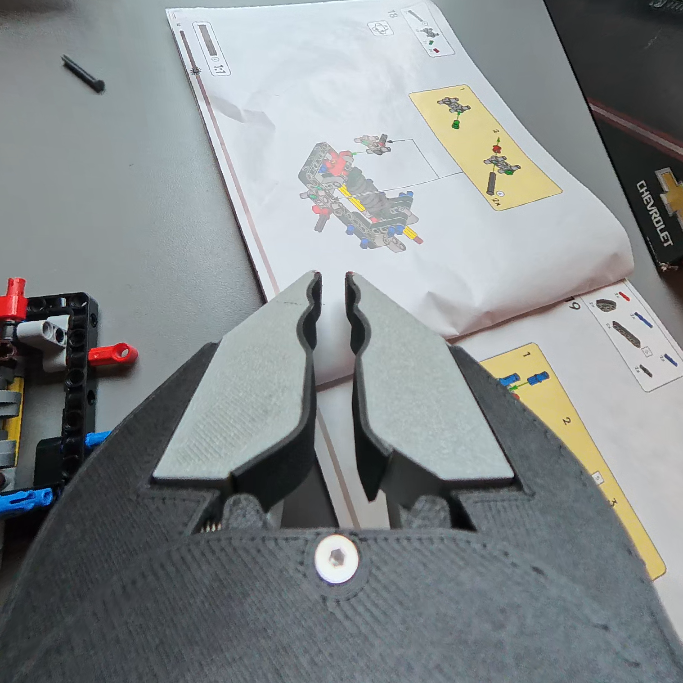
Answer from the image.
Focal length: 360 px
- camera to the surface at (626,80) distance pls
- 22.3 centimetres
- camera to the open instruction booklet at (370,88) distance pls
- 22.1 centimetres
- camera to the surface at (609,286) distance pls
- 19.8 centimetres
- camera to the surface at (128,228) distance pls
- 17.0 centimetres
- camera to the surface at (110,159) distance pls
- 18.0 centimetres
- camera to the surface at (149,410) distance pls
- 7.8 centimetres
